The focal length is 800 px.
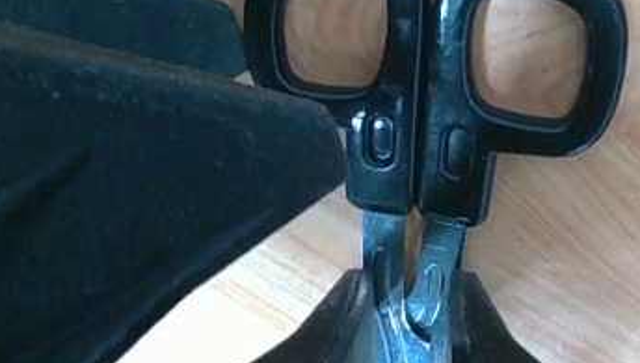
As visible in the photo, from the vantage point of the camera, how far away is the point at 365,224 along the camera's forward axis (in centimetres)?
14.6

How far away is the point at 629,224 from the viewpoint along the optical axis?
0.132 metres

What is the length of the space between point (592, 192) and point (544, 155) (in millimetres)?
11

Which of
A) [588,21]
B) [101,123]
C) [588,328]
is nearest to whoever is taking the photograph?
[101,123]

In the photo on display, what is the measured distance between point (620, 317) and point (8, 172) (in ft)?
0.347

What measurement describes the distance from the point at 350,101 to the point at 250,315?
5.6 cm

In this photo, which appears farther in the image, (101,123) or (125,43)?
(125,43)

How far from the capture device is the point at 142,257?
3.52 inches

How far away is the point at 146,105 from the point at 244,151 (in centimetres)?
1.3

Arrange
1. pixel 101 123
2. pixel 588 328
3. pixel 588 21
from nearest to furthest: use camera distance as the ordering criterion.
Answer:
pixel 101 123, pixel 588 21, pixel 588 328

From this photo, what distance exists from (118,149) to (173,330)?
3.98 inches

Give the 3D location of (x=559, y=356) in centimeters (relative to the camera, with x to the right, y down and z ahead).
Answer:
(4.6, 3.3, 14.8)

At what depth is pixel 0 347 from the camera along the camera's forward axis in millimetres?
84

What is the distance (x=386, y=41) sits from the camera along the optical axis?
131mm

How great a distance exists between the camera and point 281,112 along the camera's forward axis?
0.099m

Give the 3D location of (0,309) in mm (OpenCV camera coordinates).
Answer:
(-30, 12, 83)

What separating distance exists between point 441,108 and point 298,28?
0.093ft

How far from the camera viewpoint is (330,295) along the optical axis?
0.130 m

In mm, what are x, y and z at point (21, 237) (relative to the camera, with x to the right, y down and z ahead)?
(-28, 5, 82)

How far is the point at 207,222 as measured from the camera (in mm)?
93

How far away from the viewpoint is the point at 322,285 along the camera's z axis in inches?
6.30

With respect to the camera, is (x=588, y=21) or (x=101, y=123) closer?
(x=101, y=123)
